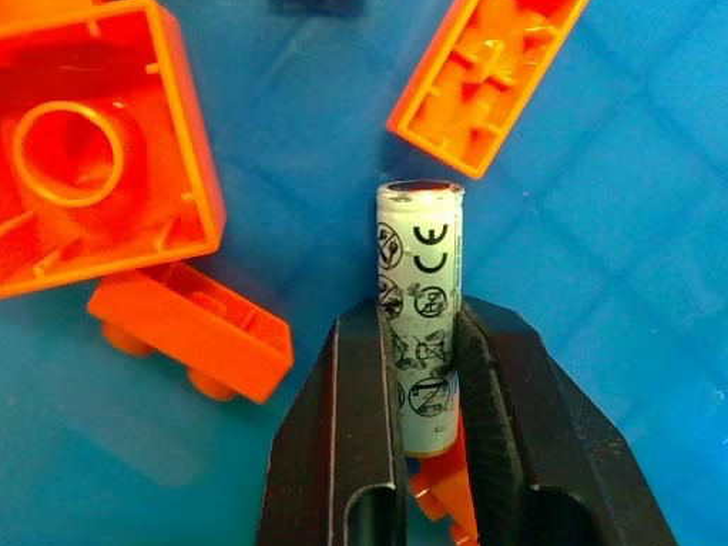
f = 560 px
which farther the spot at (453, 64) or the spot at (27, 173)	The spot at (453, 64)
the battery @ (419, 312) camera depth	93 mm
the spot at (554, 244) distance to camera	115 mm
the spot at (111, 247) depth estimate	84 mm
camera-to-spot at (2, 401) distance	98 mm
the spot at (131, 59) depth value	80 mm
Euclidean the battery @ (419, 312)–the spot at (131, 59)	58 mm
